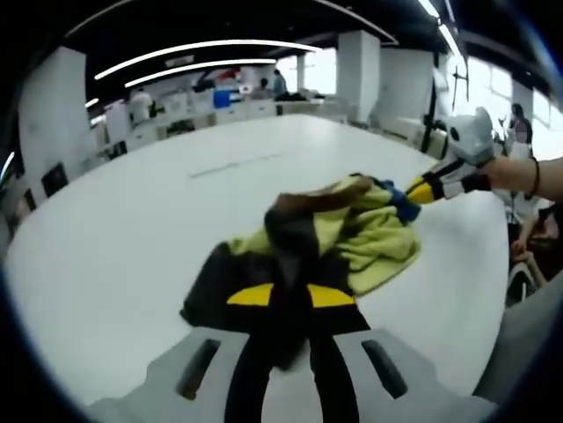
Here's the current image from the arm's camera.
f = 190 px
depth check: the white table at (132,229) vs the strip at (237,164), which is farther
the strip
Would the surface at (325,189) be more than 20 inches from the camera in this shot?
no
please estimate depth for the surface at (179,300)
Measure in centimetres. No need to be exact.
15 centimetres
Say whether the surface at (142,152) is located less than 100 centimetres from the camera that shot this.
yes
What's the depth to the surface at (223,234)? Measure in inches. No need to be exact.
9 inches
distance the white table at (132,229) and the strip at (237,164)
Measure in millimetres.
274 millimetres
